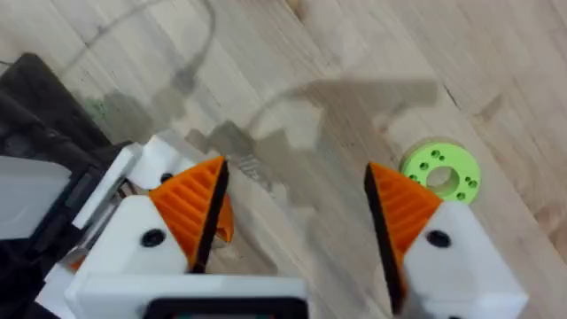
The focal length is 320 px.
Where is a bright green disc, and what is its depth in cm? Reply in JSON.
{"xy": [436, 155], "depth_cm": 38.0}
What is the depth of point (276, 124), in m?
0.404
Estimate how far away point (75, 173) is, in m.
0.228
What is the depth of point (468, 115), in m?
0.381
